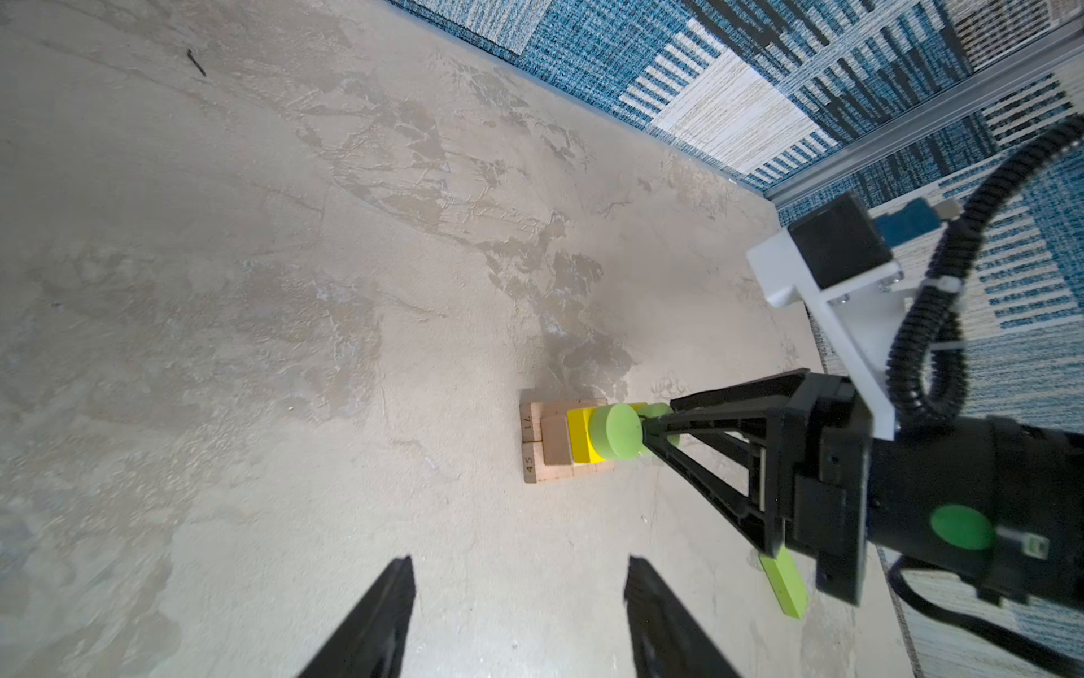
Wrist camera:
Provide the 3D position vector of the lime green disc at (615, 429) in the camera's frame, axes x right, y down, z forward, in meters. -> (0.054, 0.054, 0.217)
Please state where the lime green bar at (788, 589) is relative to the camera as three numbers (x, y, z) in meters, using axes x right, y down, z forward. -> (0.263, 0.240, 0.371)
